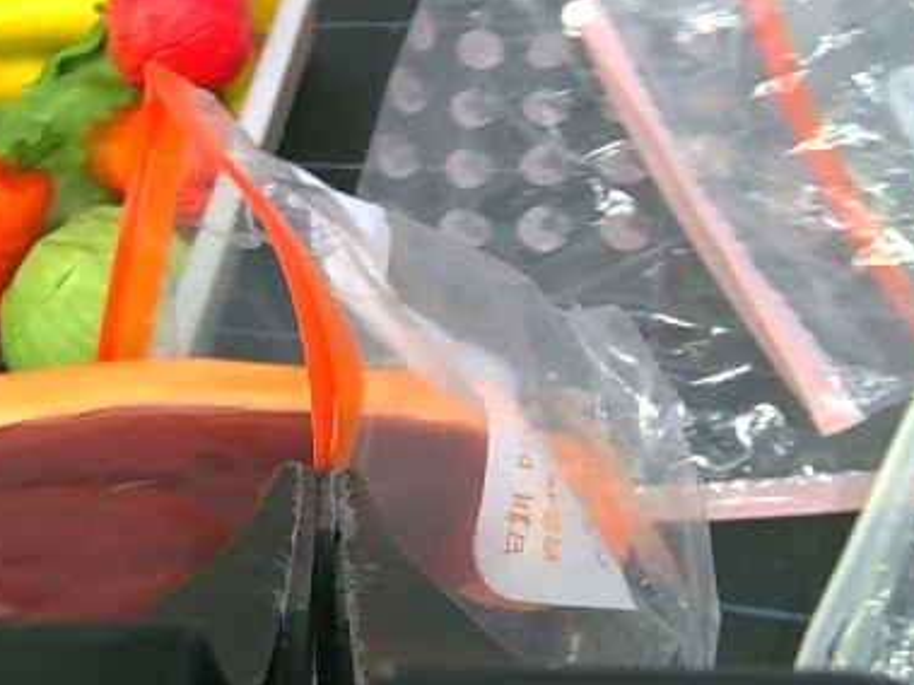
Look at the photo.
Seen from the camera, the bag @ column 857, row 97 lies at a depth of 42.5 cm.
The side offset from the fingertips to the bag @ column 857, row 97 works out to 23.9 cm right.
